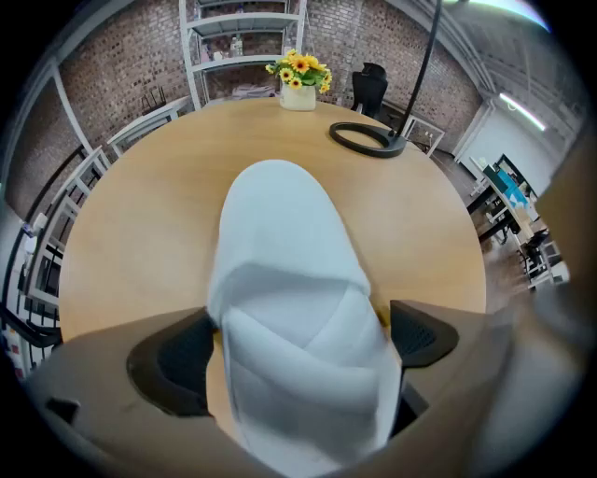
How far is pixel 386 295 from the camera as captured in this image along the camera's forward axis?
12.4cm

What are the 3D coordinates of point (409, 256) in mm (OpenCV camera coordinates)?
(133, 21, 148)

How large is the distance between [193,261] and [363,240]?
0.607 ft

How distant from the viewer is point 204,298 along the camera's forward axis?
10.9cm

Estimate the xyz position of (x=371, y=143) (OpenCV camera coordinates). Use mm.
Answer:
(172, -237, 287)

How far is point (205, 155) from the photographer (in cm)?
21.7

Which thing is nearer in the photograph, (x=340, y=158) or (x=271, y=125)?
(x=340, y=158)

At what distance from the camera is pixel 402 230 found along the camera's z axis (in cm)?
16.6

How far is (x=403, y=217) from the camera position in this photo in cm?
17.8

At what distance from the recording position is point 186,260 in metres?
0.123

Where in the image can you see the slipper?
(284,243)

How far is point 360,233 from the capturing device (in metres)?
0.156

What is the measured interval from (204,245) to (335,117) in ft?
1.734

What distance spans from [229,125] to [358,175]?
1.188 ft

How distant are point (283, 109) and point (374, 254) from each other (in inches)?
21.30

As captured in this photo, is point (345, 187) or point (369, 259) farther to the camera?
point (345, 187)

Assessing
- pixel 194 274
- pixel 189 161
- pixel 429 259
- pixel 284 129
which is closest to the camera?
pixel 194 274

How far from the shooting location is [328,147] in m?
0.253
